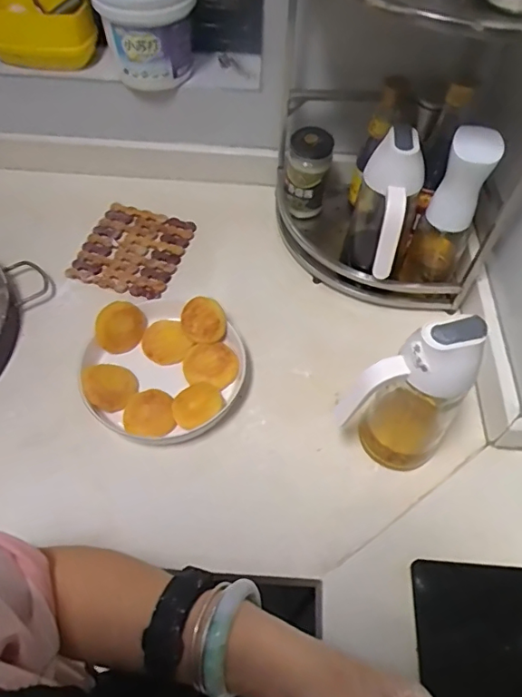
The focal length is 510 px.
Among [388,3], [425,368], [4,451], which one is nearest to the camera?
[425,368]

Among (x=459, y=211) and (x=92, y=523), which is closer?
(x=92, y=523)

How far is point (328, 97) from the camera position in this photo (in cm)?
69.8

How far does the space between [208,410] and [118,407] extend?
105 millimetres

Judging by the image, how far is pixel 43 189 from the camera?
85.6 cm

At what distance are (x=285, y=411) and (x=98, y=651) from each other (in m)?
0.318

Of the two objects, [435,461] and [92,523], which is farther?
[435,461]

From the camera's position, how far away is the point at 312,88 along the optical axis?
0.681 m

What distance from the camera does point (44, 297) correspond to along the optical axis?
2.185 ft

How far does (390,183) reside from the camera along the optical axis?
1.846 ft

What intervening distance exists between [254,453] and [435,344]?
0.792 feet

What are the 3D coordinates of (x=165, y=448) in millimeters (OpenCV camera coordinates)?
(-104, 109, 555)

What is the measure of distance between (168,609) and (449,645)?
30.1 cm

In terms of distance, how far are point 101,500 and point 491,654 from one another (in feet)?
1.295

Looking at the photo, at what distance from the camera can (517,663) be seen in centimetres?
45.6

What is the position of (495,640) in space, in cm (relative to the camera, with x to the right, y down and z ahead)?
(21.6, 26.8, 46.9)

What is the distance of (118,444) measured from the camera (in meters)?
0.546

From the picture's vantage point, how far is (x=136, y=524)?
19.75 inches

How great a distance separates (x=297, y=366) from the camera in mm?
632

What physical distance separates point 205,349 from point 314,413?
5.97 inches

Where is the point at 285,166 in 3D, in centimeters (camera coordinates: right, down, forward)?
(3.6, -26.1, 73.1)

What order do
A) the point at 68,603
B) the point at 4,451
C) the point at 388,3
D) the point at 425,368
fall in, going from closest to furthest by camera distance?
the point at 68,603
the point at 425,368
the point at 388,3
the point at 4,451

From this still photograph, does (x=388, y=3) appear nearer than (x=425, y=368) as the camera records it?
No
